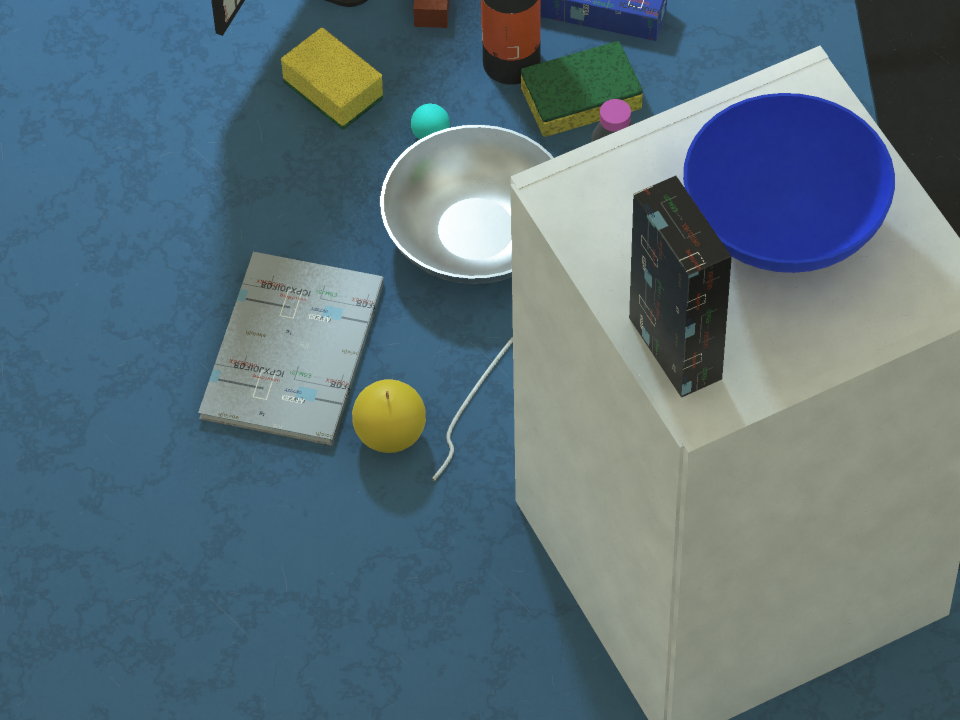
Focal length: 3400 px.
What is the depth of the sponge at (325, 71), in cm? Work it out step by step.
Real size ≈ 9.9 cm
Edges: (295, 47), (369, 108)
Size in the image = √((369 - 295)² + (108 - 47)²) = 96 px
Depth = focal length · real size / size in the image = 3400 · 9.9 / 96 = 350.6 cm
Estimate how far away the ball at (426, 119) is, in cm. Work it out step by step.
Real size ≈ 3.7 cm
Edges: (411, 126), (445, 112)
Size in the image = √((445 - 411)² + (126 - 112)²) = 37 px
Depth = focal length · real size / size in the image = 3400 · 3.7 / 37 = 340.0 cm
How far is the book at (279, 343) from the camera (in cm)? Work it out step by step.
Real size ≈ 13.6 cm
Edges: (227, 327), (356, 368)
Size in the image = √((356 - 227)² + (368 - 327)²) = 135 px
Depth = focal length · real size / size in the image = 3400 · 13.6 / 135 = 342.5 cm
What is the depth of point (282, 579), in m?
3.184
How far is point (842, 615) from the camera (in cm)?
303.8
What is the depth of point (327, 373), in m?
3.296
